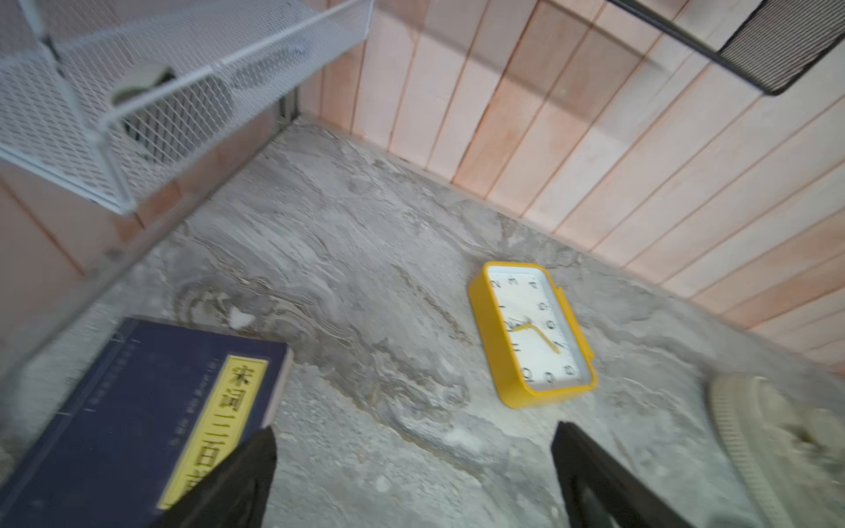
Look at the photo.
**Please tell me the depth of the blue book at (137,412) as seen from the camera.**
about 20.0 centimetres

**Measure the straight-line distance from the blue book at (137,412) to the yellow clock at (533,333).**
about 34.0 centimetres

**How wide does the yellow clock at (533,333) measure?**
about 11.1 centimetres

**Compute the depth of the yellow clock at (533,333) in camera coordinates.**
about 32.1 centimetres

